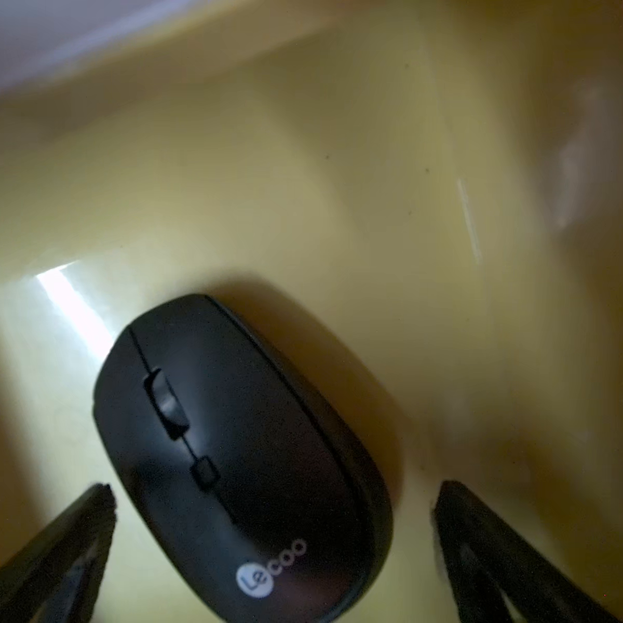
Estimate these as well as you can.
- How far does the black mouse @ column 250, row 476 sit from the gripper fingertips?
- 0.015m
